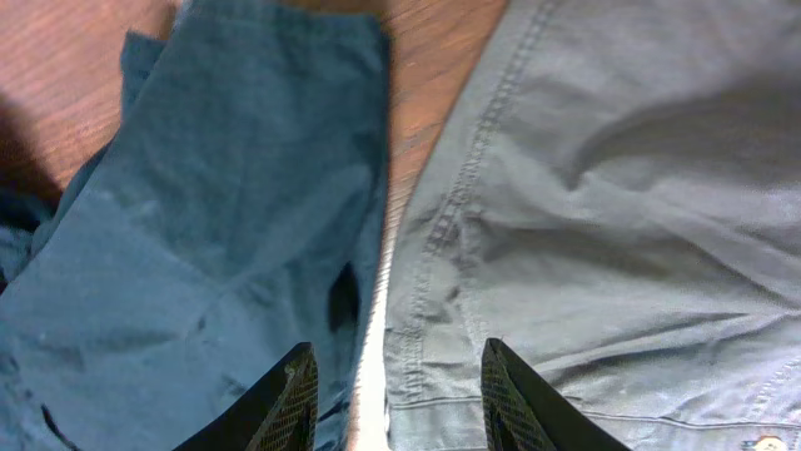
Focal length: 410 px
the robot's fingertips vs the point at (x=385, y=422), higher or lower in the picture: higher
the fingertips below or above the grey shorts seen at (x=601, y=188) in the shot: below
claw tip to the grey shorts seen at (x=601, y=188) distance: 7.5 in
